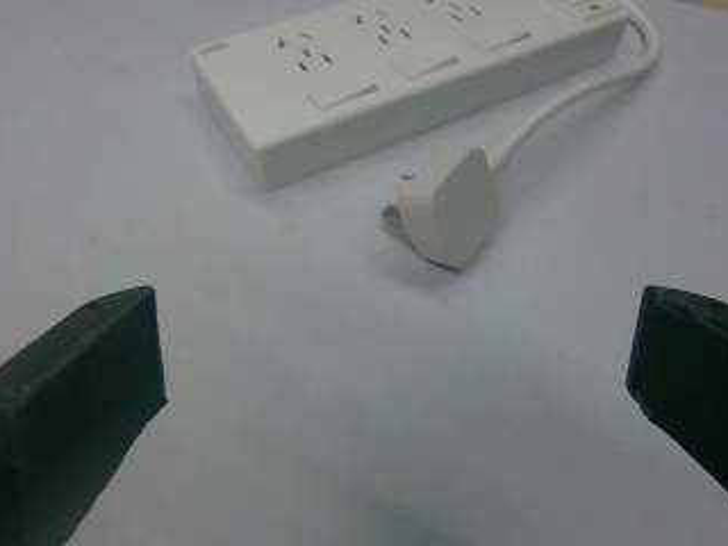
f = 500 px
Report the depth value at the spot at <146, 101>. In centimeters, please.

25.5 cm

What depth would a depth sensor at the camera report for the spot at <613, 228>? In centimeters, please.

20.6 cm

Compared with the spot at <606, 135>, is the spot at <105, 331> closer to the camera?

yes

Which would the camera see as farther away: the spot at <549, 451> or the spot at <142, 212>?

the spot at <142, 212>

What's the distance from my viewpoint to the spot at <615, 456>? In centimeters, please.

15.2 cm

